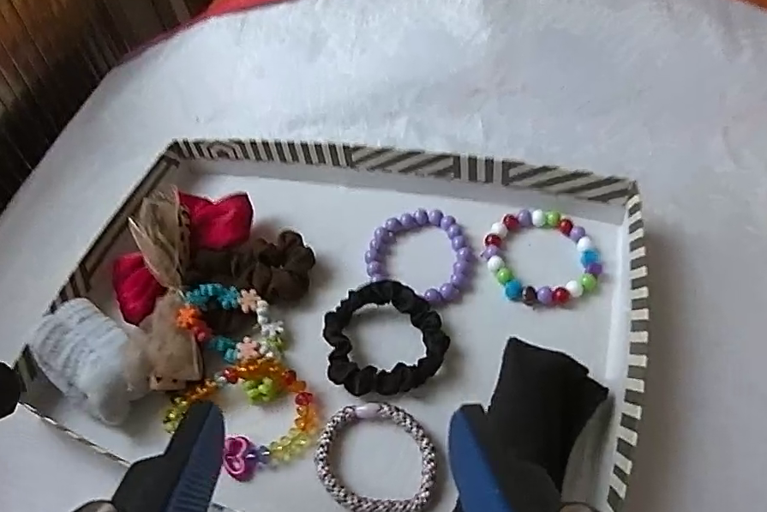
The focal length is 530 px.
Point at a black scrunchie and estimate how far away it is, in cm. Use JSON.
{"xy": [362, 379], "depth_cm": 25.4}
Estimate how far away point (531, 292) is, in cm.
26.5
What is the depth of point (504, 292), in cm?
27.8
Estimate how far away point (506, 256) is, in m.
0.292
